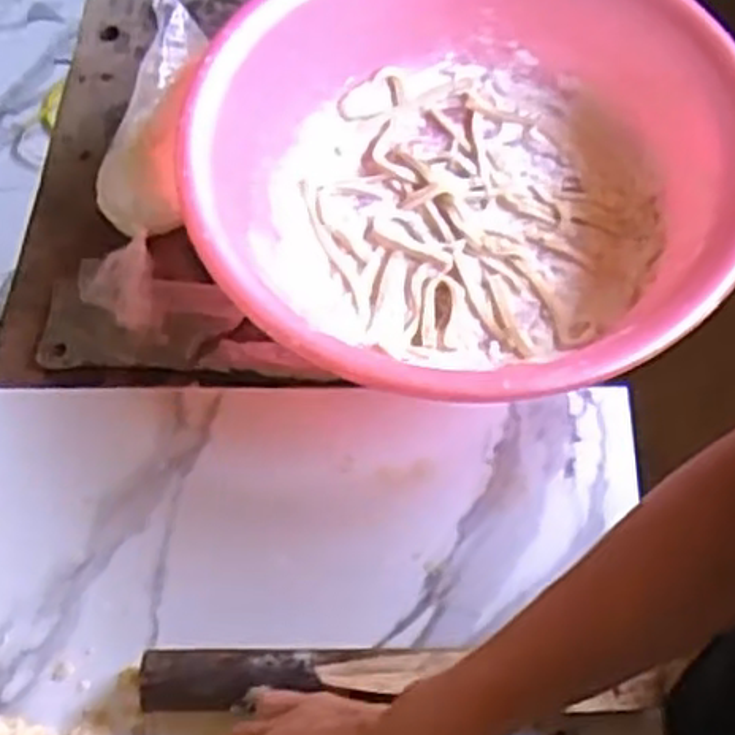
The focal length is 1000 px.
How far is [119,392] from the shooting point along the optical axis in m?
0.740

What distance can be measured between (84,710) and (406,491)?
0.771ft

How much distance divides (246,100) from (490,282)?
241 mm

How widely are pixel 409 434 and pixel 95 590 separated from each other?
225mm

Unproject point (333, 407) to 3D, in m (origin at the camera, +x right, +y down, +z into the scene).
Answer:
(-0.022, 0.027, 0.724)

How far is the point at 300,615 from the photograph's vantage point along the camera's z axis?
663mm

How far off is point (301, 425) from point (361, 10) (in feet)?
1.175

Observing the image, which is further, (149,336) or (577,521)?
(149,336)

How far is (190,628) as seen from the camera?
0.660 m

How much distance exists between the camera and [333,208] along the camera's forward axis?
81.6 cm

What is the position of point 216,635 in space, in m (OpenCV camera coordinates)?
(-0.092, 0.166, 0.659)

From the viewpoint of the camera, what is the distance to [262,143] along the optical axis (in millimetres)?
801

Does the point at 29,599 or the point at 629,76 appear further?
the point at 629,76

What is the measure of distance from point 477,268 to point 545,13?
243 mm

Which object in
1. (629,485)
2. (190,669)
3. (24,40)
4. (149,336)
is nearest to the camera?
(190,669)

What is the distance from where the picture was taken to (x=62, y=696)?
2.138ft

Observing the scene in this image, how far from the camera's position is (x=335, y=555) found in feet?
2.217

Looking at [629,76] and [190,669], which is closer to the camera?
[190,669]

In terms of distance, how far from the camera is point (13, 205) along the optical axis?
1931 mm

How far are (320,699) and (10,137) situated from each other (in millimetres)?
1644

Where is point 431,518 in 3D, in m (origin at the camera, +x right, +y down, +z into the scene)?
(0.045, 0.100, 0.682)

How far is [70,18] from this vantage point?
2.109 m

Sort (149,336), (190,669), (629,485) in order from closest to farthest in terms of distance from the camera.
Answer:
(190,669) < (629,485) < (149,336)
